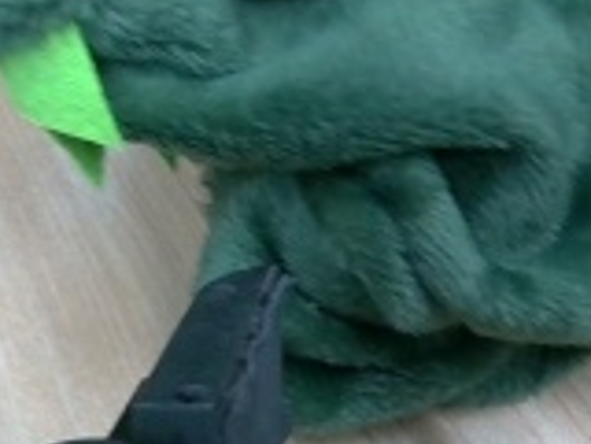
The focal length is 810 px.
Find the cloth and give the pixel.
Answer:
(411,57)

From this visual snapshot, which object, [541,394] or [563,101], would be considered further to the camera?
[541,394]

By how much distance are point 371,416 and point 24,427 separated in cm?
6.2

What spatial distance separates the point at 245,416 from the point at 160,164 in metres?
0.098

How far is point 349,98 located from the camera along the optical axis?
10.9 centimetres

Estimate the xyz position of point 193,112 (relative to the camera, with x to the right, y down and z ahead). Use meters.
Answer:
(-0.014, -0.015, 0.115)

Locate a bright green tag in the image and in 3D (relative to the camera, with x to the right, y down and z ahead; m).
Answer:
[60,94], at (-0.033, -0.018, 0.119)

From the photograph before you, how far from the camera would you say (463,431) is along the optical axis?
0.479 feet

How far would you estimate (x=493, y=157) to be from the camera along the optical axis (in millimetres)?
115

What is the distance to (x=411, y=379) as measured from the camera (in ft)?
0.420

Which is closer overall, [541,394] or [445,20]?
[445,20]

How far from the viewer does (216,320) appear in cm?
8.8

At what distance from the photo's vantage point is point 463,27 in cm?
11.8

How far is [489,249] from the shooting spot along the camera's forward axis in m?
0.119

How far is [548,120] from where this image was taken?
0.115 meters

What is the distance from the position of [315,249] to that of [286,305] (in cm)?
1.3

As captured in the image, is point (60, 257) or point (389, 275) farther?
point (60, 257)

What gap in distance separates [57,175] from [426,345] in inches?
3.29

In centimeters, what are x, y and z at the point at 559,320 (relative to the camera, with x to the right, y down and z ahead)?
(3.6, 1.3, 10.7)
